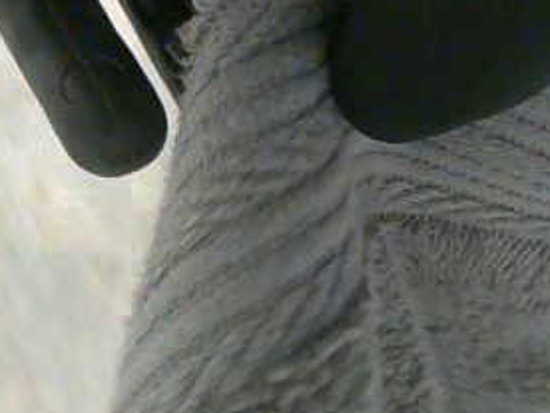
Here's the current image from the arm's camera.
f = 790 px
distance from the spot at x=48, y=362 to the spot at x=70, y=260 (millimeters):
69
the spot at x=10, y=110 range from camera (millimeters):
563
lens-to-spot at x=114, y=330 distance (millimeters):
542
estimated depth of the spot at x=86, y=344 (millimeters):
536
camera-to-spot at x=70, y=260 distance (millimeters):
547
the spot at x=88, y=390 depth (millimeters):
528
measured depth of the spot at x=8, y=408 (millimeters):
514
